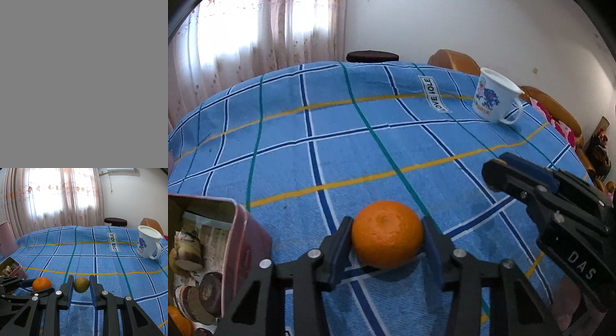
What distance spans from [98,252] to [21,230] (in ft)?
3.490

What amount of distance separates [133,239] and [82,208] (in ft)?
5.168

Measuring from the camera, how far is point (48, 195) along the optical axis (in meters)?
0.933

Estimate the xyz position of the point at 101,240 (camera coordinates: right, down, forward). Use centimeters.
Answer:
(7.2, -4.5, 31.2)

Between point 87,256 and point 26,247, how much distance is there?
14.22 inches

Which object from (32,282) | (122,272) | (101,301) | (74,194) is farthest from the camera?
(74,194)

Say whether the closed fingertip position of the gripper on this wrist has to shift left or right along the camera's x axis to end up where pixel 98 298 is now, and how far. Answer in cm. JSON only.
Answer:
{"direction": "right", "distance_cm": 2.0}

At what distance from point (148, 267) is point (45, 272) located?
31.3cm

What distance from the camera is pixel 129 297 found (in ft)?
0.205

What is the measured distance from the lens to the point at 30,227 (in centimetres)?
89.2

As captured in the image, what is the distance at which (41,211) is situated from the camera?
0.957 m

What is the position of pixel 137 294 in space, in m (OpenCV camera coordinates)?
(0.116, 0.088, 0.123)

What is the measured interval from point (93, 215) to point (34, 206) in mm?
1454

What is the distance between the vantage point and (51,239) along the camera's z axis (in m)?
0.362

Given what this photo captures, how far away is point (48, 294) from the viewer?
4.75 inches

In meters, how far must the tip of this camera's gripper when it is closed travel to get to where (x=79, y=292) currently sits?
0.025

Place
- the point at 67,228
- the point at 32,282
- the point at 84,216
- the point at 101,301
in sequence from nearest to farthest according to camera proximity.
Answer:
the point at 101,301 → the point at 32,282 → the point at 67,228 → the point at 84,216

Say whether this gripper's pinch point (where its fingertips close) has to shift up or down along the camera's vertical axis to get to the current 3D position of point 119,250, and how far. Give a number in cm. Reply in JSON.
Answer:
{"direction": "up", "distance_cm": 5.3}

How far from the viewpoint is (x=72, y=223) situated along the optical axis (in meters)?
1.456

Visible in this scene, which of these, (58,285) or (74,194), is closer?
(58,285)

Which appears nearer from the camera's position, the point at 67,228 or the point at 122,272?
the point at 122,272

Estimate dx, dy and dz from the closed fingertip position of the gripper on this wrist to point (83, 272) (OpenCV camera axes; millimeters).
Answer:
(2, 8, 75)

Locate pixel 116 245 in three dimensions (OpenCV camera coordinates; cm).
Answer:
(13.2, -2.7, 29.8)

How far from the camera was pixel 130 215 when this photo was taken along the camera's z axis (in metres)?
1.774

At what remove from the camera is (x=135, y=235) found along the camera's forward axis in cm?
29.6

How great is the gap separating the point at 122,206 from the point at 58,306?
2.477m

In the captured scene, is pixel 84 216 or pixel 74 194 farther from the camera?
pixel 84 216
